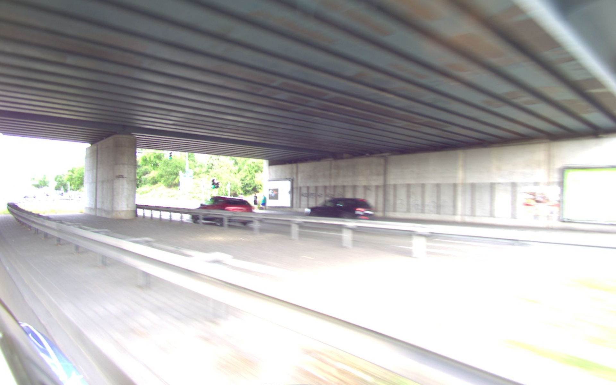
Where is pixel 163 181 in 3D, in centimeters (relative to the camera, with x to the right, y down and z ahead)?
(-3385, -236, 7765)

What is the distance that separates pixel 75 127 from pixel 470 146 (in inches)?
958

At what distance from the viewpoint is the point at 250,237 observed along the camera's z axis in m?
10.4

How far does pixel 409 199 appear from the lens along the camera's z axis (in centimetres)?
2240

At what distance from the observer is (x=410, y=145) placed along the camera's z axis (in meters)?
21.7

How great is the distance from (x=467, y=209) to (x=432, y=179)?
2.85 m

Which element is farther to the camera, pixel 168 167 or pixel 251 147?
pixel 168 167

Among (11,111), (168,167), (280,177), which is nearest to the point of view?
(11,111)

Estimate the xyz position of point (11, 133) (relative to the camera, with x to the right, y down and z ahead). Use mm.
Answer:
(-19210, -3678, 21102)

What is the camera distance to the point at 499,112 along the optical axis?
13.0 metres

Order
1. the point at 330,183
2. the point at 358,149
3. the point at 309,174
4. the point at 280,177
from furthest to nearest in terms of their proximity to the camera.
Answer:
the point at 280,177 > the point at 309,174 > the point at 330,183 > the point at 358,149

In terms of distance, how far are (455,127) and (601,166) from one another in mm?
6996

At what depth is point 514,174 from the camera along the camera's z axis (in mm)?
17987

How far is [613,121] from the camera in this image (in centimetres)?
1407

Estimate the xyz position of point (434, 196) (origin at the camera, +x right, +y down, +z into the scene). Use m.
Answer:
(8.69, 0.35, 21.16)

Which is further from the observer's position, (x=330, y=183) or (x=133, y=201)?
(x=330, y=183)

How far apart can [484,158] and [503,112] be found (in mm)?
6713

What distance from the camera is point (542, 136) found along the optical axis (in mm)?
17464

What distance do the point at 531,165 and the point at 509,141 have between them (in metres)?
2.74

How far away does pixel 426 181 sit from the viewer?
21.6 meters

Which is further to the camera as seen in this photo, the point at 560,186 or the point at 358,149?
the point at 358,149

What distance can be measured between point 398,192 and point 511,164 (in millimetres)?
7095

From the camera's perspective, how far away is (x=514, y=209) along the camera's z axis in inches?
707
